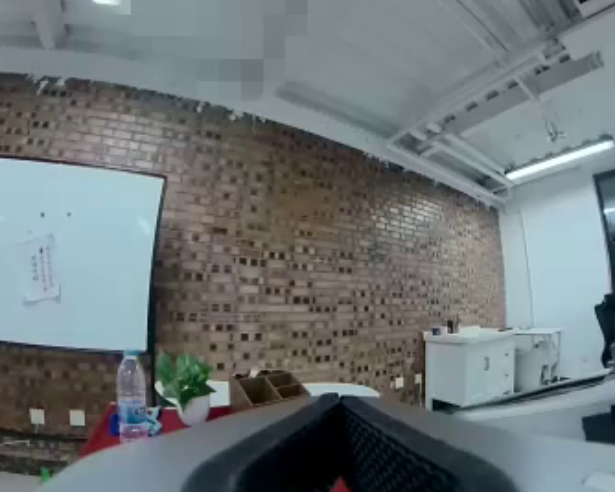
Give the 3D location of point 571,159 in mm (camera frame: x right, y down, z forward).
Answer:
(3180, -1133, 2470)

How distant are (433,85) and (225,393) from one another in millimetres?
2846

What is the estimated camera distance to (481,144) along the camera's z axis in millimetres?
2865

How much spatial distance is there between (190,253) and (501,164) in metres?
3.891

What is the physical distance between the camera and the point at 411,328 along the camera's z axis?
7.755 ft

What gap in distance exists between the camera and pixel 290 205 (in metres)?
2.062

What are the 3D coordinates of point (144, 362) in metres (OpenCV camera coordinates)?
(-0.964, 0.658, 1.447)

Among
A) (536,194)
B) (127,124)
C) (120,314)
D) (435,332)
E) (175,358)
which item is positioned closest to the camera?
(120,314)

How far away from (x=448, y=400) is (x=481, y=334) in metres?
0.728

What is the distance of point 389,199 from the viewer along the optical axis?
2.527 metres

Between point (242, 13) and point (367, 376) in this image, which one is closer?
point (242, 13)

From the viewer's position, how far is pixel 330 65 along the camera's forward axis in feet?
6.733

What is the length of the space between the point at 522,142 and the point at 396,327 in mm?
2738

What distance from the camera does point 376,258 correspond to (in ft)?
7.643

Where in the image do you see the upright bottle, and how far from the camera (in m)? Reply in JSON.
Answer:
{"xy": [131, 398], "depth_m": 0.522}

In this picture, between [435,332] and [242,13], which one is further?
[435,332]

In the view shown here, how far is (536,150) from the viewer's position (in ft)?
9.123

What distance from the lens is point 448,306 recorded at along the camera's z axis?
264.2 centimetres
